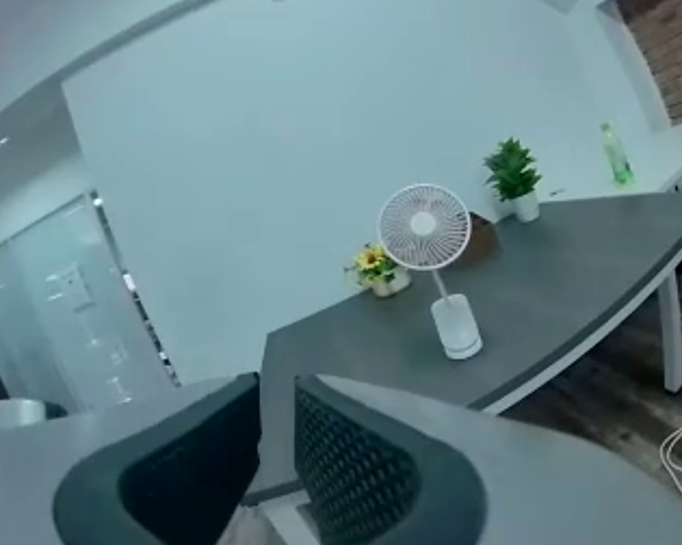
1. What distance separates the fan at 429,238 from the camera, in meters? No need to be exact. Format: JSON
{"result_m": 0.52}
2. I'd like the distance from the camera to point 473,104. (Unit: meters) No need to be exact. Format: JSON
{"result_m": 1.21}
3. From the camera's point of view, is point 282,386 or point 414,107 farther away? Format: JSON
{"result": "point 414,107"}
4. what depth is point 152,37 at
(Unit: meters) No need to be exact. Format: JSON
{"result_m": 0.97}
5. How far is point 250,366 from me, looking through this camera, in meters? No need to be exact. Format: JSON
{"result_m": 1.25}
